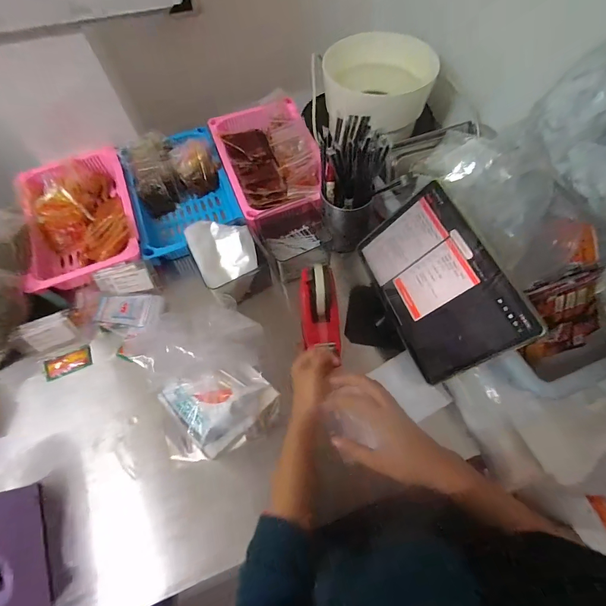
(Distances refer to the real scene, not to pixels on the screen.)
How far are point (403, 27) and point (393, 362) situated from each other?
29.79 inches

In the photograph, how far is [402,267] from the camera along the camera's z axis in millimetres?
509

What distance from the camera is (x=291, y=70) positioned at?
75.1cm

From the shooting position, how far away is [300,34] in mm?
719

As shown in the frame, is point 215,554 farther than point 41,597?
Yes

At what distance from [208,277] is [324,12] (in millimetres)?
622

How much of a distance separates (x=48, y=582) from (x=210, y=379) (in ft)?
1.20

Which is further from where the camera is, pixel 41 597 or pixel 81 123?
pixel 81 123

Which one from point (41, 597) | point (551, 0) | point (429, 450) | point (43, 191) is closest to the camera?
point (429, 450)

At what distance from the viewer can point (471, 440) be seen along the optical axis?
50.4 centimetres

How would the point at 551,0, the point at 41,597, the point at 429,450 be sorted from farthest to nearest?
the point at 551,0, the point at 41,597, the point at 429,450

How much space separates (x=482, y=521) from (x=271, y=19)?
2.998 ft

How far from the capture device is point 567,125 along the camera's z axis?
14.08 inches

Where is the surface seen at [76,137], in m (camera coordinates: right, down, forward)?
(-0.437, -0.320, 0.643)

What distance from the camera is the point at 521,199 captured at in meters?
0.52

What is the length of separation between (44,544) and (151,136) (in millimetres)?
734

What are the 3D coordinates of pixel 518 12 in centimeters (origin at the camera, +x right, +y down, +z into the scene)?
(40.0, -53.9, 61.8)

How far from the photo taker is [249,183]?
2.221 feet

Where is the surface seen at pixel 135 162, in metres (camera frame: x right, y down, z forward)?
(-0.343, -0.287, 0.680)

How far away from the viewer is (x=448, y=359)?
0.46 meters

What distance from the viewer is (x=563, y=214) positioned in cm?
53.4

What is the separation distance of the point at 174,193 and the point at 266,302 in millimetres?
309

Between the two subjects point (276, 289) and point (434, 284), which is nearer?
point (434, 284)
